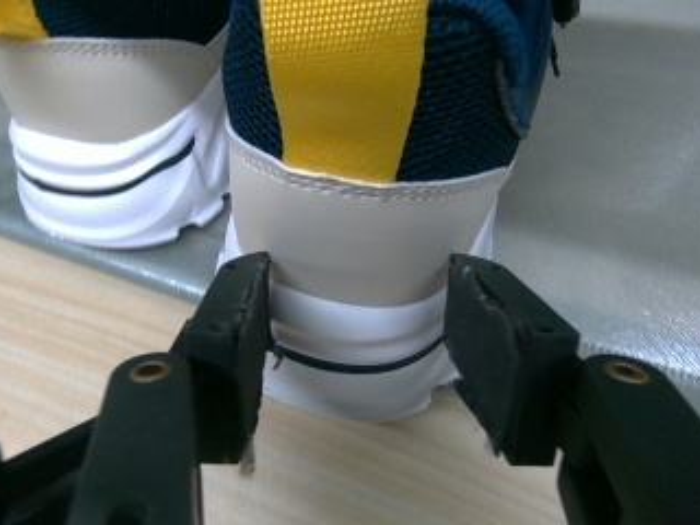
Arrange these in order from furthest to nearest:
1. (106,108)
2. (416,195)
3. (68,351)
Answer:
(68,351)
(106,108)
(416,195)

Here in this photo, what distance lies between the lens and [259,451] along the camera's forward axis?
13.9 cm

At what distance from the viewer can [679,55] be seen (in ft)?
0.699

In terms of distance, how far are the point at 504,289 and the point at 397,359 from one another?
34 mm

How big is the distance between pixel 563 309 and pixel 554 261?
18 mm

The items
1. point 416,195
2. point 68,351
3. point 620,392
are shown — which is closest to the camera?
point 620,392

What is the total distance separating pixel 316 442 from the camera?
140 mm

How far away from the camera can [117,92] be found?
0.432 ft

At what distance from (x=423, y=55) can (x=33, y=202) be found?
0.135 meters

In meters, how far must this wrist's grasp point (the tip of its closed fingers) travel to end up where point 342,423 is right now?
0.052

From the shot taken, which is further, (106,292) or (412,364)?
(106,292)

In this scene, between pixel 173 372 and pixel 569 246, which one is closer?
pixel 173 372

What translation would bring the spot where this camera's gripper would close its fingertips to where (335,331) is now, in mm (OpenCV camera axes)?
(-4, 9, -9)

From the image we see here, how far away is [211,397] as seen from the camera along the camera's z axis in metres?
0.072

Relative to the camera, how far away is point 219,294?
0.267ft

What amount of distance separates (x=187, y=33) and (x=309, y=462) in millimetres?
131

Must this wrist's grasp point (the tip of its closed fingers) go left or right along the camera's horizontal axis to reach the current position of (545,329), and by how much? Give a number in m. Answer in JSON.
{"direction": "right", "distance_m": 0.029}

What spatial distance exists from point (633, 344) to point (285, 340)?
0.109 m

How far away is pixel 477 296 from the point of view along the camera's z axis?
84 mm

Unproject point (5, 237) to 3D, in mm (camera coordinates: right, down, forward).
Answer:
(-133, -10, 173)

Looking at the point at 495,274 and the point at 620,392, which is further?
the point at 495,274

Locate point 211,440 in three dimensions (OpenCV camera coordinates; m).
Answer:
(-0.022, 0.028, 0.074)

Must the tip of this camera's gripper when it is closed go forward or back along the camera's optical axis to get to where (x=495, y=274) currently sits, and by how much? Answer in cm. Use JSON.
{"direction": "back", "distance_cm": 2.2}

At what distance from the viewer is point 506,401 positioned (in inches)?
2.94

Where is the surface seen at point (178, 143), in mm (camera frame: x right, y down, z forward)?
(-56, -39, 150)

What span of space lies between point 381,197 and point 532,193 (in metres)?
0.110

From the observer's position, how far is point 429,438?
0.463 ft
